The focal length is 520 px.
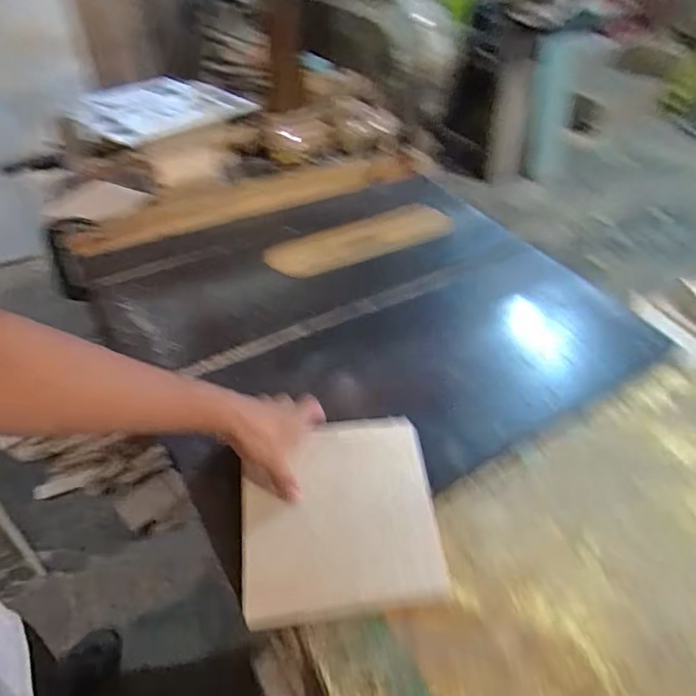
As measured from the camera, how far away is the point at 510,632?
1.658 ft

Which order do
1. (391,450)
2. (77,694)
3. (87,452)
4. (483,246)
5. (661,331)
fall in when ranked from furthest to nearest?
(87,452) > (77,694) > (483,246) > (661,331) > (391,450)

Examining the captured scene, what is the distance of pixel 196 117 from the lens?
1009 mm

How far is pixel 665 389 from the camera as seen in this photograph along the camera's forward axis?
0.751m

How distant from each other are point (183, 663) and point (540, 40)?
8.947ft

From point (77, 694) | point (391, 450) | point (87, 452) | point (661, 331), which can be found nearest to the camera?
point (391, 450)

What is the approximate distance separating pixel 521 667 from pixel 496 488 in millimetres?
187

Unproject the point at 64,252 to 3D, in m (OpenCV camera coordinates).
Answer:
(-0.480, -0.162, 0.872)

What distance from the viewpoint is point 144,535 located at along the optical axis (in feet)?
4.744

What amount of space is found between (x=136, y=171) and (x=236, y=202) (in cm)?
23.7

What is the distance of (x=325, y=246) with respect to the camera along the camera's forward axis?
3.104ft

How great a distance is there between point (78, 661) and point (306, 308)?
1052mm

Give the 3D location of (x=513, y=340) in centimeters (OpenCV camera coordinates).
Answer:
(25.5, -1.2, 79.7)

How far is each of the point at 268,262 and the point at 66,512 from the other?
1.063m

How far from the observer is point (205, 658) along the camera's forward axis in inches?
48.44

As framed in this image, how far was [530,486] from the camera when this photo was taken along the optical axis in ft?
2.030

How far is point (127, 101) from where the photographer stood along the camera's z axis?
1.014m

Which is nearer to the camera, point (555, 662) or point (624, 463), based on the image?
point (555, 662)

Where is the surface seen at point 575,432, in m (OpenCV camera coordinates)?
(0.300, 0.111, 0.677)

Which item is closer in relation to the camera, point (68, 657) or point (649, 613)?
point (649, 613)

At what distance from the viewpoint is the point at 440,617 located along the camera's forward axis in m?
0.508

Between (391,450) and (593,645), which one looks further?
(391,450)

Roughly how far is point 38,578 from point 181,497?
0.396 m
